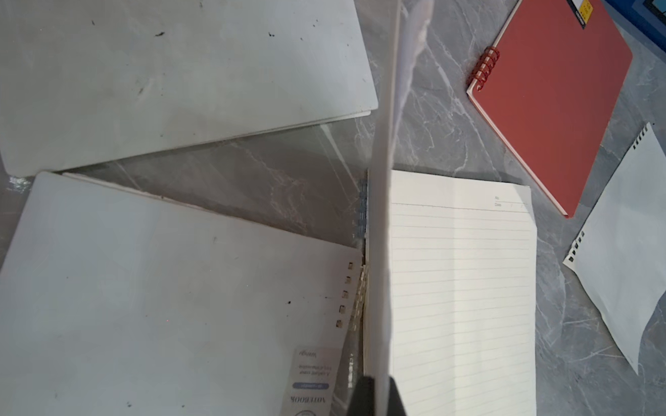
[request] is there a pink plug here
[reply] No.
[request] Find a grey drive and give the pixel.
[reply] Grey drive not found.
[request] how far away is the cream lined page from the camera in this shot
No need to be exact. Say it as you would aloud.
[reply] Twenty-nine centimetres.
